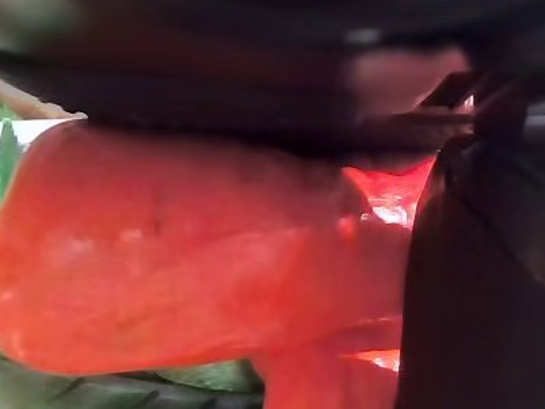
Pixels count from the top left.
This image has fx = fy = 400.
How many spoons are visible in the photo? There are no spoons visible in the photo.
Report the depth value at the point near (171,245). 63 mm
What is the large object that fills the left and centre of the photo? It is a smooth, glossy, rounded object that resembles a pepper, although its exact identity is uncertain.
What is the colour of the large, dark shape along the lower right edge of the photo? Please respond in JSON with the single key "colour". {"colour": "black"}
